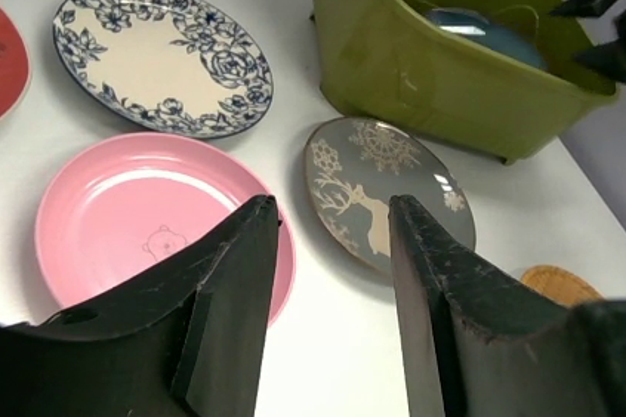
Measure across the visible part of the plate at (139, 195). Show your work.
Physical size ≈ 16.9 cm
Opposite edges: (38, 253), (219, 150)
Apparent size = √((219 − 38)² + (253 − 150)²) = 208 px
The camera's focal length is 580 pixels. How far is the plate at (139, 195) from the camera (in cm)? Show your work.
Depth = focal length × physical size / apparent size = 580 × 16.9 / 208 = 47.1 cm
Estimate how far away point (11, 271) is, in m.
0.382
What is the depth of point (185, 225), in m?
0.473
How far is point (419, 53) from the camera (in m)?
0.613
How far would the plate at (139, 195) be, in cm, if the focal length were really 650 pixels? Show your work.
Depth = focal length × physical size / apparent size = 650 × 16.9 / 208 = 52.8 cm
